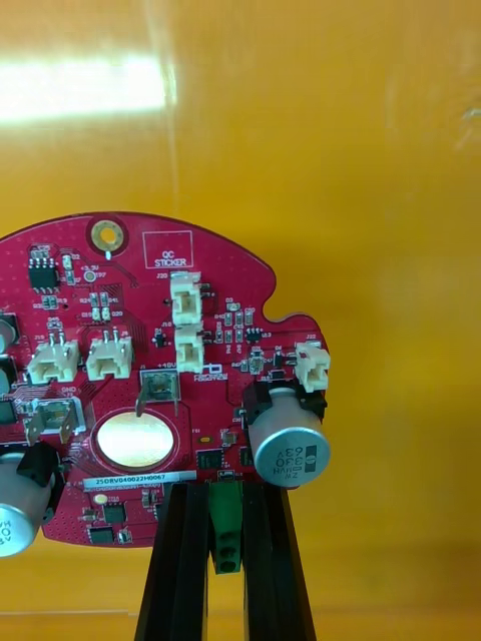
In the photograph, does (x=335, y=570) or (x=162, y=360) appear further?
(x=335, y=570)

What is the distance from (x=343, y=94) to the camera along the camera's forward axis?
0.114 metres

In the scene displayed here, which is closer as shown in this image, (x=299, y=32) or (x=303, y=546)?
(x=299, y=32)

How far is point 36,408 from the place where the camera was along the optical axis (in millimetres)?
94

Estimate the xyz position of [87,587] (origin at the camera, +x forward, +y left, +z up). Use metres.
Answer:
(0.187, 0.069, -0.133)

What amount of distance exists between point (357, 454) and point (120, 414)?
0.345 feet

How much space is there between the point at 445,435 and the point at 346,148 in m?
0.117

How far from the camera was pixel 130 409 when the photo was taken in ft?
0.320

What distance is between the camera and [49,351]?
0.295 feet

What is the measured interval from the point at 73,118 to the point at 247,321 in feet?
0.269

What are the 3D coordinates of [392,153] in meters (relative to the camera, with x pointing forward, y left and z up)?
(0.120, -0.049, 0.048)

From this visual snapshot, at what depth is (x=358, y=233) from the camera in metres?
0.129

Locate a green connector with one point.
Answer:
(224, 531)

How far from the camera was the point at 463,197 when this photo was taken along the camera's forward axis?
124mm

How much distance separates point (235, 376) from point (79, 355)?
0.037m

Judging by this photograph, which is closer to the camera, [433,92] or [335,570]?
[433,92]

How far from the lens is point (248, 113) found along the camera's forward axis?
0.116 m

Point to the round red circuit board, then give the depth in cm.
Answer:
[150,371], 9.5 cm

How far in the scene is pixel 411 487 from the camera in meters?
0.165
